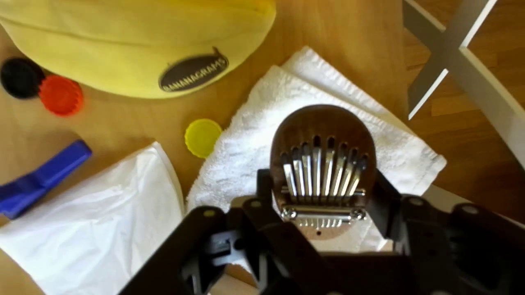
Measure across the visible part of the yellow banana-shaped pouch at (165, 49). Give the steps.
Real size ≈ 16.1 cm
Edges: (19, 49), (256, 49)
Size in the image = 256 - 19 = 237 px
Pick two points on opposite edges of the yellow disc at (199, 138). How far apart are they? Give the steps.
Real size ≈ 3.2 cm
Edges: (192, 154), (209, 119)
Size in the image = √((209 - 192)² + (154 - 119)²) = 39 px
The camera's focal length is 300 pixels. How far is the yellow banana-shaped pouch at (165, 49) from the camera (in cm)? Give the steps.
Depth = focal length × real size / size in the image = 300 × 16.1 / 237 = 20.4 cm
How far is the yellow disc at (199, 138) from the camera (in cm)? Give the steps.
Depth = focal length × real size / size in the image = 300 × 3.2 / 39 = 24.6 cm
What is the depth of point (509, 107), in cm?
22.9
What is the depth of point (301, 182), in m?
0.146
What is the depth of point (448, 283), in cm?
7.4
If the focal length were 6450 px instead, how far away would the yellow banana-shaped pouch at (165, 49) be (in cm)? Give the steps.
Depth = focal length × real size / size in the image = 6450 × 16.1 / 237 = 438.2 cm
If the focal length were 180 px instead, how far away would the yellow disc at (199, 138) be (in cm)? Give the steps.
Depth = focal length × real size / size in the image = 180 × 3.2 / 39 = 14.8 cm
